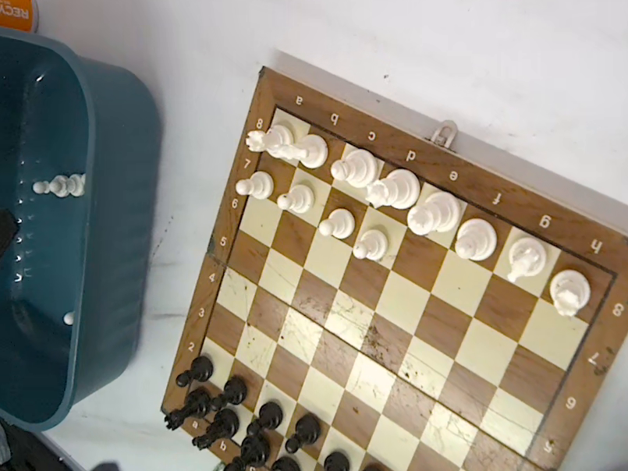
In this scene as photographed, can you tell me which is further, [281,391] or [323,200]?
[281,391]

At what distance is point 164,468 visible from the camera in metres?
0.427

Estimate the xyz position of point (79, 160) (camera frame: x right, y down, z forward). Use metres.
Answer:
(-0.176, -0.056, 0.427)

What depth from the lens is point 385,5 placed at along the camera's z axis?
11.37 inches

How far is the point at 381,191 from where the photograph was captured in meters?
0.282

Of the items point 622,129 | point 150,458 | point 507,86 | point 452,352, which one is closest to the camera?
point 622,129

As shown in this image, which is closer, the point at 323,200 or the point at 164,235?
the point at 323,200

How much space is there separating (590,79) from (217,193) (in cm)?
24.2

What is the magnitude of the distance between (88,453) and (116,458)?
31 millimetres

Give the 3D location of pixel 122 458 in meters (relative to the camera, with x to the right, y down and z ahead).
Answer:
(-0.146, 0.163, 0.450)

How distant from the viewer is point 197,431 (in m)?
0.382

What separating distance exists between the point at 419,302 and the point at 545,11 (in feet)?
0.517

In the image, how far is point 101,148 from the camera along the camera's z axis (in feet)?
1.085

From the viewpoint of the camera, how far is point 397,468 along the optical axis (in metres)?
0.308

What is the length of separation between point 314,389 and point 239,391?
0.176ft

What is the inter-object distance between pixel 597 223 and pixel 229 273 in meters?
0.222

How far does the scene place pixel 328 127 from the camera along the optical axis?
0.301 metres

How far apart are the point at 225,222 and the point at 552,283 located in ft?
0.664

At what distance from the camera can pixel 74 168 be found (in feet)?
1.415

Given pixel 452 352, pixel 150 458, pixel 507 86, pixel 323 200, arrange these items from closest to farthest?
pixel 507 86
pixel 452 352
pixel 323 200
pixel 150 458

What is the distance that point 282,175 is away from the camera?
0.321 metres

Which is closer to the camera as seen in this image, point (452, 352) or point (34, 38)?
point (452, 352)

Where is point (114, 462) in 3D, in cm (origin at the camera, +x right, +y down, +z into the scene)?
(-15.4, 16.7, 45.6)
